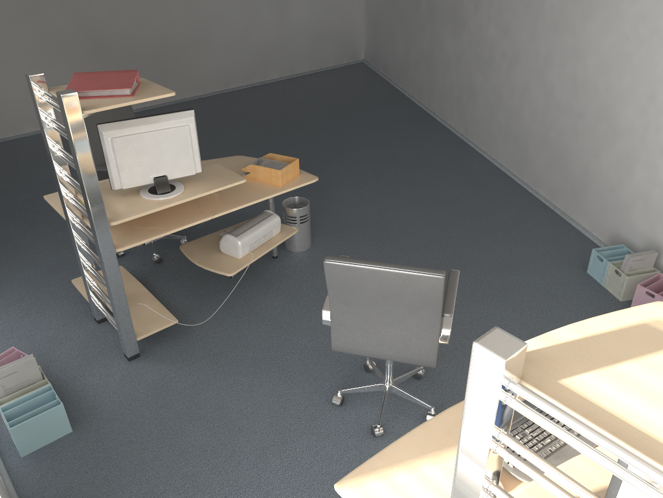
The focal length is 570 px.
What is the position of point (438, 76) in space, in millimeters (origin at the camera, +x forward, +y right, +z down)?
(6933, 1294, -2076)

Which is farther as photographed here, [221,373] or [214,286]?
[214,286]

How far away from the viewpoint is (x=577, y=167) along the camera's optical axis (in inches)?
181

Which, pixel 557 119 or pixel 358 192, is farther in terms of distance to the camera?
pixel 358 192

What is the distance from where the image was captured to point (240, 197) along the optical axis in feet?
11.6

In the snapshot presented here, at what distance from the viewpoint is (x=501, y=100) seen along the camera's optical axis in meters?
5.59

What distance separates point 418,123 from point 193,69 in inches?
126

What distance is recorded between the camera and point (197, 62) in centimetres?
783

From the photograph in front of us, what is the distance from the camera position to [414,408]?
301cm

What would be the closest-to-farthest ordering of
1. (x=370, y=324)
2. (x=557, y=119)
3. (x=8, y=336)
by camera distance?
(x=370, y=324)
(x=8, y=336)
(x=557, y=119)

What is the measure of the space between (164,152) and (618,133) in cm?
312

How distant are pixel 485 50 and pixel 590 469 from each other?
4.96 m

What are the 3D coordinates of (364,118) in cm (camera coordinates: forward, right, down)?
(715, 41, -163)

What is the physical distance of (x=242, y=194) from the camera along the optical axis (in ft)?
11.8

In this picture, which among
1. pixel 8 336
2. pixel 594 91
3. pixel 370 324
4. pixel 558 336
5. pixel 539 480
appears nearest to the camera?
pixel 539 480

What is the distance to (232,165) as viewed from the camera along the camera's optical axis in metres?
3.99

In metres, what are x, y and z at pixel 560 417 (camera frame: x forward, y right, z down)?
(1.01, 0.40, 0.30)

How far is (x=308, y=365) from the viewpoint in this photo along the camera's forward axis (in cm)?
331

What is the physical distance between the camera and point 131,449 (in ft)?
9.22

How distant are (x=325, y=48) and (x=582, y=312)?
22.2ft

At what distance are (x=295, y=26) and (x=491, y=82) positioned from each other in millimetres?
3968

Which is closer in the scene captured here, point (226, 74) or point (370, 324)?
point (370, 324)

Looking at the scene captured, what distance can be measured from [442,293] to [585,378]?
1.16m
